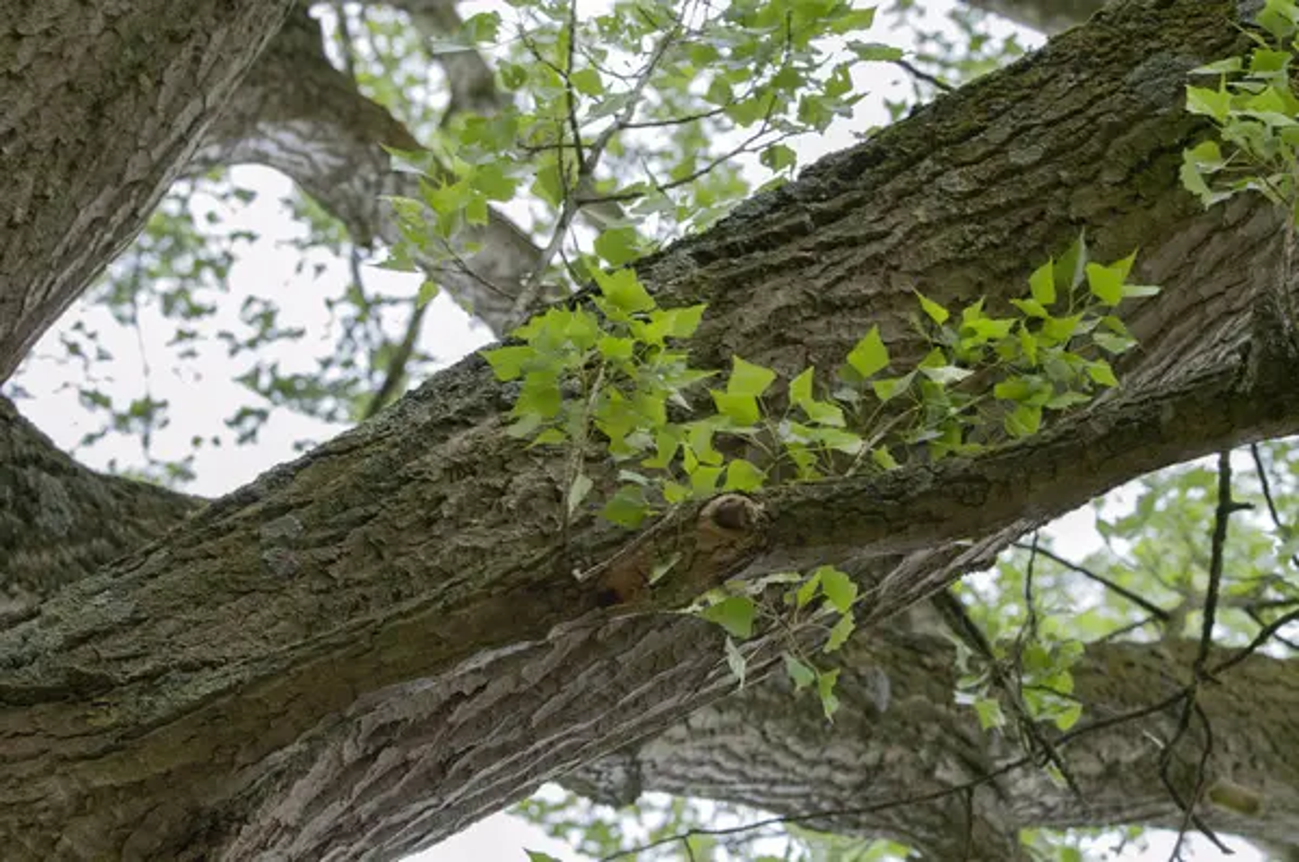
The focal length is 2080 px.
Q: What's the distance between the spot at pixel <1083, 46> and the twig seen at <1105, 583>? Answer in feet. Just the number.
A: 3.4
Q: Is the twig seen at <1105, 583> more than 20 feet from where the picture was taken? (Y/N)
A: N
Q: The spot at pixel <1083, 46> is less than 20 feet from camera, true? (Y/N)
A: Y
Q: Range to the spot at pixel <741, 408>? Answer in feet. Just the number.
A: 6.2
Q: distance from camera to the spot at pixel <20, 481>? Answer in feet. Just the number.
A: 8.4
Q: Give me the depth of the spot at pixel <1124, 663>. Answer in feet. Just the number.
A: 11.2
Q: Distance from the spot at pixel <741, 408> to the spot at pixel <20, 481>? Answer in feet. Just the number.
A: 3.5
